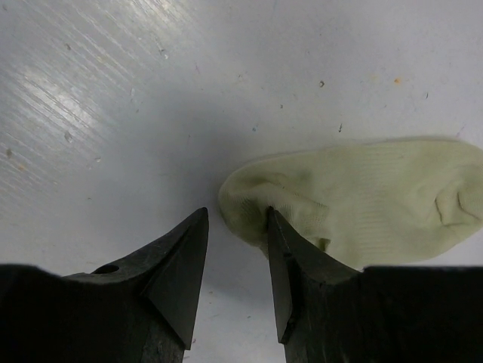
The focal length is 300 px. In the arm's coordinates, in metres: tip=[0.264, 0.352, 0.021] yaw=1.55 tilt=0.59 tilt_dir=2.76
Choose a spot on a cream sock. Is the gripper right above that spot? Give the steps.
Cream sock: pixel (370, 204)
Where the gripper would land: (237, 216)
Error right in the picture ≈ 0.080 m
Error up in the picture ≈ -0.005 m, after correcting for the viewing angle (in raw pixels, the point is above the landing spot)
Picture right, in the arm's axes = (cos(yaw), sin(yaw)) = (cos(1.55), sin(1.55)) = (0.021, 1.000)
Picture up, in the arm's axes = (-sin(yaw), cos(yaw)) = (-1.000, 0.021)
Move = error right × picture right + error up × picture up = 0.080 × (0.021, 1.000) + (-0.005) × (-1.000, 0.021) = (0.007, 0.080) m
Target = tip + move = (0.264, 0.352) + (0.007, 0.080) = (0.271, 0.432) m
Distance to move = √(0.007² + 0.080²) = 0.080 m
Lined up (within 0.02 m)? 0.080 ≥ 0.02, so no
